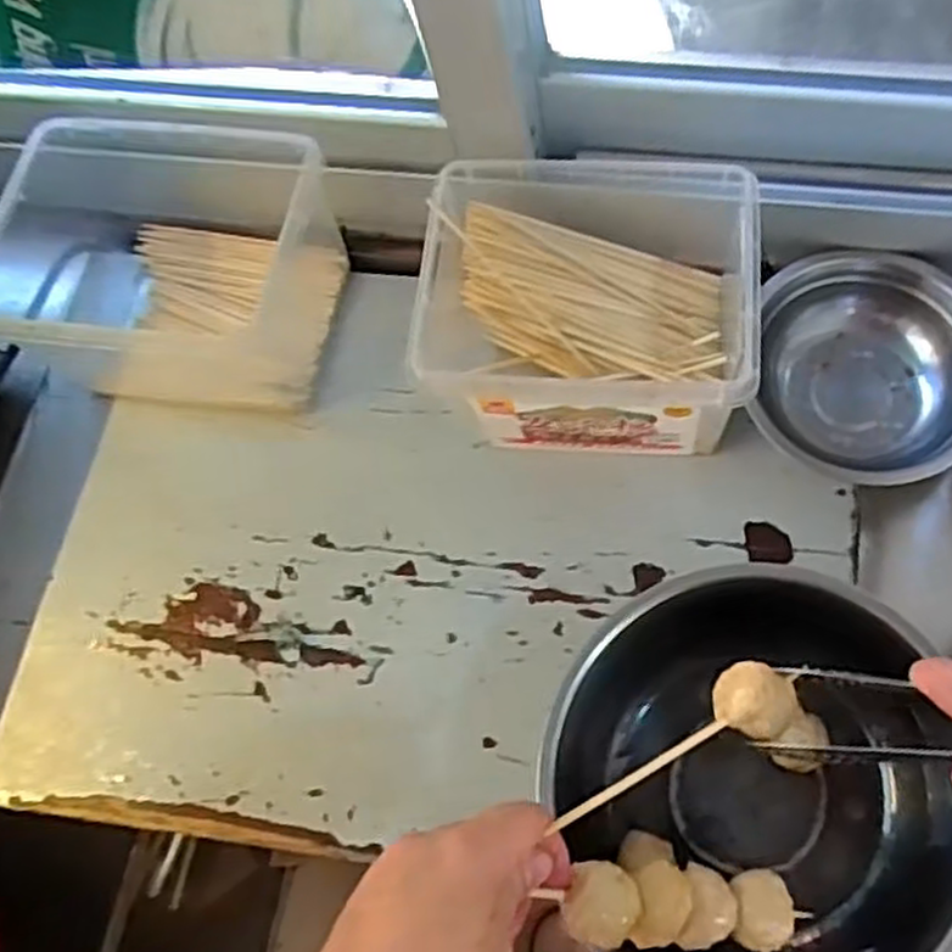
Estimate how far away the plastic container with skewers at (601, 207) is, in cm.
58.1
